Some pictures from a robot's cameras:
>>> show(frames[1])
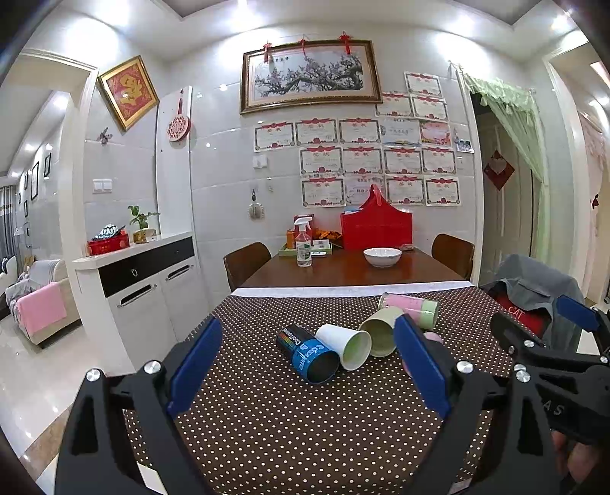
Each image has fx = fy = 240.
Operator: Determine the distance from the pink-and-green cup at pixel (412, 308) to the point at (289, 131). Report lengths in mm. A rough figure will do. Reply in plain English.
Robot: Close to 1378 mm.
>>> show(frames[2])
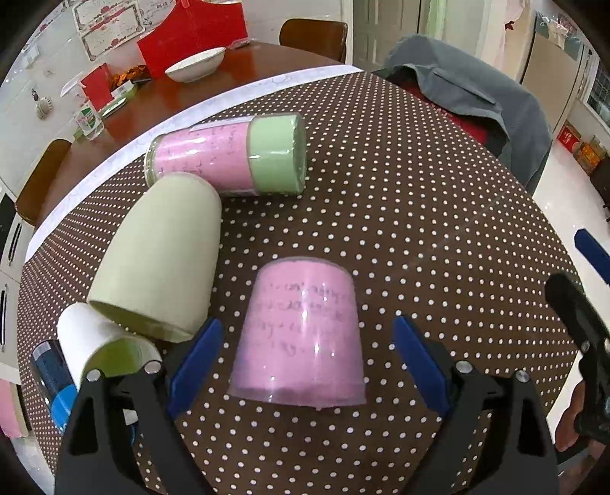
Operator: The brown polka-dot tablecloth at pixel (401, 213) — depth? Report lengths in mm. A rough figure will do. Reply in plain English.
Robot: Estimated at 186 mm.
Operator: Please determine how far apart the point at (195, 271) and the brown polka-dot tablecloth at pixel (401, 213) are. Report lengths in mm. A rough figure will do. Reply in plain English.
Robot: 163 mm
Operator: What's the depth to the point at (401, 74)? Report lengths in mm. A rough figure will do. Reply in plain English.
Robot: The point at (401, 74) sits about 410 mm away.
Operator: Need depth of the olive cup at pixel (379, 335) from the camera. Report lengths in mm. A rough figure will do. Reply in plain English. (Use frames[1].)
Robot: The olive cup at pixel (379, 335) sits about 418 mm away.
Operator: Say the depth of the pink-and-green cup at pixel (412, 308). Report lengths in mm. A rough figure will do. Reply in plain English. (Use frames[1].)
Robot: It's 462 mm away.
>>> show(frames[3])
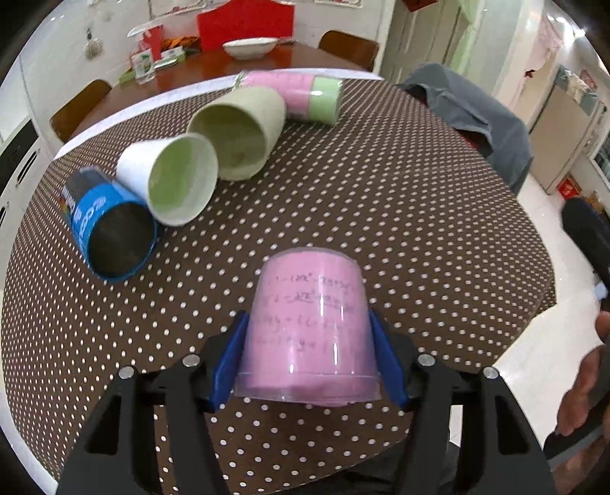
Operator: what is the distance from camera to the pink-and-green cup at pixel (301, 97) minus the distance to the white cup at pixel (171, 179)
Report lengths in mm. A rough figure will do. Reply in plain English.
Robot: Roughly 63 mm.
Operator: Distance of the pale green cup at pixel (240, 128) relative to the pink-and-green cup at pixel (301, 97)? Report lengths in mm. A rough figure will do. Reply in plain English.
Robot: My estimate is 93 mm.
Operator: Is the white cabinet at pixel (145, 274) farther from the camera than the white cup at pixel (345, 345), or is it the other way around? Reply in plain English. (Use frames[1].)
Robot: The white cabinet, by depth.
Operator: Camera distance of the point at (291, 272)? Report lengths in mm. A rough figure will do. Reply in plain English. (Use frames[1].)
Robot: 995 mm or so.
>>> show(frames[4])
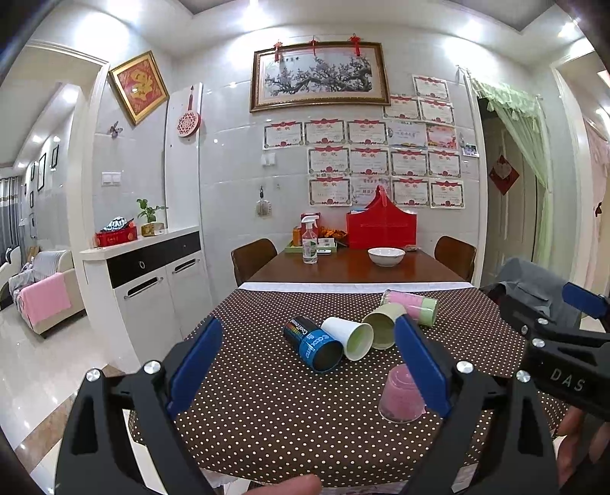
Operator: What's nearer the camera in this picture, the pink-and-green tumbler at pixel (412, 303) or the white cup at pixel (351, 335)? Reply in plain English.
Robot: The white cup is closer.
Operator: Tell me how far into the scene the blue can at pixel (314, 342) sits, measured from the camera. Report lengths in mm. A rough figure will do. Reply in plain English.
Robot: The camera is 371 mm from the blue can at pixel (314, 342).
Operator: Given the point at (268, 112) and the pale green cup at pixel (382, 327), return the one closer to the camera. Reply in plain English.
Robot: It looks like the pale green cup at pixel (382, 327) is nearer.
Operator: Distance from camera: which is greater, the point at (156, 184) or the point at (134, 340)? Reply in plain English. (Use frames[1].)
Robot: I'd go with the point at (156, 184).
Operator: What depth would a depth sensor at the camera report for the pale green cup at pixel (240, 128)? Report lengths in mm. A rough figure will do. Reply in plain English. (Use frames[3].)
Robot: 195 mm.
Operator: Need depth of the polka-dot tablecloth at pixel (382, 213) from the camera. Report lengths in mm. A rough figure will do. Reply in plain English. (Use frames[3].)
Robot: The depth is 206 mm.
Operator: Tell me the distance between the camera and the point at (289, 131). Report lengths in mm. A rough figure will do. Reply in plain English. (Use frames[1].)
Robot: Maybe 1408 mm.
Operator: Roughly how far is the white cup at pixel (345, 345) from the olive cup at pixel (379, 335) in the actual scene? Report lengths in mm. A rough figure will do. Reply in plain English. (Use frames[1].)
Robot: That's roughly 100 mm.
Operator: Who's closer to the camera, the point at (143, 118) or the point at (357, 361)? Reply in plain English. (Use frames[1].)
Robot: The point at (357, 361) is closer to the camera.
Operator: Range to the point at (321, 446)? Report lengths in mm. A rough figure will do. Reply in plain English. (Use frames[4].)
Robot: 223 mm, roughly.
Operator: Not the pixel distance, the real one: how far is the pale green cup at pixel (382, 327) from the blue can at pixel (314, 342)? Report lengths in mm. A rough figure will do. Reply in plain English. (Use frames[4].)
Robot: My estimate is 157 mm.
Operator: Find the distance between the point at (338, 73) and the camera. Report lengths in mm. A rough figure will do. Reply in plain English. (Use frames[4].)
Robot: 1271 mm, roughly.
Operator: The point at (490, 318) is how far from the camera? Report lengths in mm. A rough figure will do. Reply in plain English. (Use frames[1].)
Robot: I'd say 439 mm.
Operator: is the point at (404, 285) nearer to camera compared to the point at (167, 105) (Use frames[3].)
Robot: yes
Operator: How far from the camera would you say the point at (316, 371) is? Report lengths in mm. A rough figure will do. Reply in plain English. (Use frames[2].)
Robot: About 86 mm.
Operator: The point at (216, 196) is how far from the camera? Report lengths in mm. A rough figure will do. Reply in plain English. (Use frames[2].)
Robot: Around 156 mm.
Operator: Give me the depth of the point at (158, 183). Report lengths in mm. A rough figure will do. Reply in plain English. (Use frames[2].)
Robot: Maybe 135 mm.
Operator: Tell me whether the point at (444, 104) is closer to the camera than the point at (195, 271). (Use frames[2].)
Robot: no
